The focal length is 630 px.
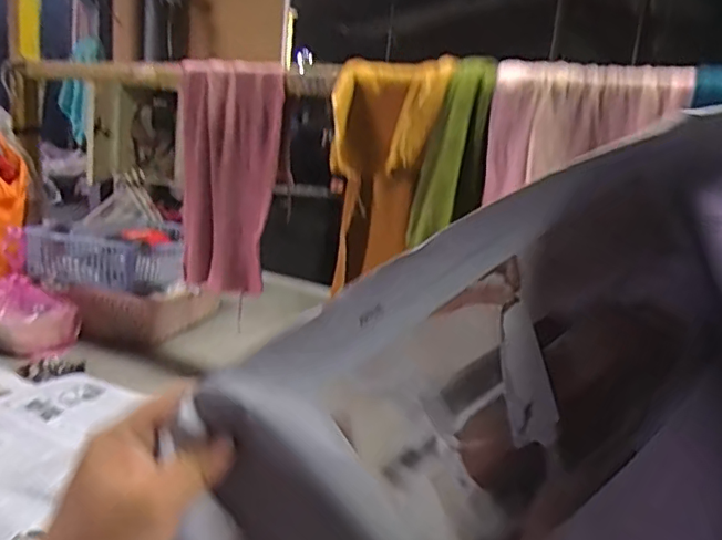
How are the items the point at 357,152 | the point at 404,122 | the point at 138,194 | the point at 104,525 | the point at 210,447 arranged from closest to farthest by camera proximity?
the point at 104,525 → the point at 210,447 → the point at 404,122 → the point at 357,152 → the point at 138,194

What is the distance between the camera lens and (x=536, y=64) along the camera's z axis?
690mm

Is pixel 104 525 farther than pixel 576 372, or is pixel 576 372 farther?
pixel 576 372

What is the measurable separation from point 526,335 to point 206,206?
0.76 m

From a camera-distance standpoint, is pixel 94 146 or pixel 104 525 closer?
pixel 104 525

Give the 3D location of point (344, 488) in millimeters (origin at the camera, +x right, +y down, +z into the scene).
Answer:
(-8, 111, 319)

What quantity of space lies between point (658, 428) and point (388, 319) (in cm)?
16.7

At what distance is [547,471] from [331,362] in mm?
128

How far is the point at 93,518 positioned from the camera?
269 millimetres

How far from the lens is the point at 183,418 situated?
0.31 m

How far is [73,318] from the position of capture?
1209 millimetres

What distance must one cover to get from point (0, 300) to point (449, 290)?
110.3 cm

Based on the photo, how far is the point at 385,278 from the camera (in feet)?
1.11

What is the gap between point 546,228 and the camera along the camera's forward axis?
0.35 meters

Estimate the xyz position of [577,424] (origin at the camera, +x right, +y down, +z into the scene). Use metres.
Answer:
(0.117, 0.083, 0.340)

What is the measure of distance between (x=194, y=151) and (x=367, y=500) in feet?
2.68

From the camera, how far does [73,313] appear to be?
1209 mm

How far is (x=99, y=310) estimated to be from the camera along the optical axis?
1222mm

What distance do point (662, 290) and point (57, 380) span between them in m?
0.96

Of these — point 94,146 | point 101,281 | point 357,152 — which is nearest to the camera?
point 357,152

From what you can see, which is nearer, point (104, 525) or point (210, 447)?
point (104, 525)

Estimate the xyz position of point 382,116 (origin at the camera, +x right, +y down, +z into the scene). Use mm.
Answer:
(28, -199, 816)

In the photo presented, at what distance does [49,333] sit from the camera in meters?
1.18
